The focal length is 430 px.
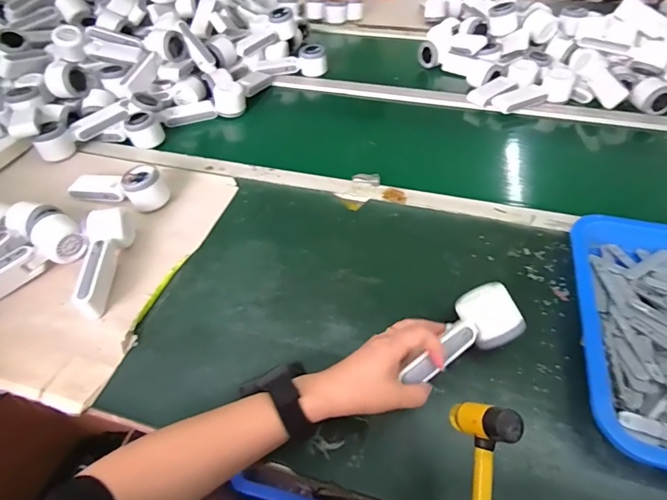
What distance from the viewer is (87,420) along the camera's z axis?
0.625 m

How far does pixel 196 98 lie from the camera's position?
88.0 centimetres

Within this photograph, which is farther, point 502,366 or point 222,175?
point 222,175

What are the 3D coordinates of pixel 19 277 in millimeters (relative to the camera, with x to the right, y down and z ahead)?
(-411, 36, 548)

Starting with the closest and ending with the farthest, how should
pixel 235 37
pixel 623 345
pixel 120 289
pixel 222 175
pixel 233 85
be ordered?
1. pixel 623 345
2. pixel 120 289
3. pixel 222 175
4. pixel 233 85
5. pixel 235 37

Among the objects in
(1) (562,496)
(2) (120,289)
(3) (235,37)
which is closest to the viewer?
(1) (562,496)

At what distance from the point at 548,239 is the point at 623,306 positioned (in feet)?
0.450

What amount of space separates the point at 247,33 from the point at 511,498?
1.019m

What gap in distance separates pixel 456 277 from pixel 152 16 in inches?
35.13

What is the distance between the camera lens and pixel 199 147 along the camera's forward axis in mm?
1008

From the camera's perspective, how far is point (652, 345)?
1.513ft

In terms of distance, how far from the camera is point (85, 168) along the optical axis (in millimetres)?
749

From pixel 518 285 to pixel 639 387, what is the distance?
0.548 feet

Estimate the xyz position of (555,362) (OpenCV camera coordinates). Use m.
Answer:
(0.245, 0.124, 0.480)

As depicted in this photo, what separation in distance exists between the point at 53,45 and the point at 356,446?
0.943 meters

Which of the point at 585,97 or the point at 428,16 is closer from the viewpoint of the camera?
the point at 585,97

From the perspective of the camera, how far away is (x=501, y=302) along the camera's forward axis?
468mm

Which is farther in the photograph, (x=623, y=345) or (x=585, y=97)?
(x=585, y=97)

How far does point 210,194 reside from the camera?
68.2 cm

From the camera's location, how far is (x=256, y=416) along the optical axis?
0.371m

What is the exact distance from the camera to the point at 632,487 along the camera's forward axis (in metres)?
0.397

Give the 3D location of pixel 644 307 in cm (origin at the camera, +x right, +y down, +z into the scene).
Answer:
(35.1, 6.5, 49.2)

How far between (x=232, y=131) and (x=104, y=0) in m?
0.417
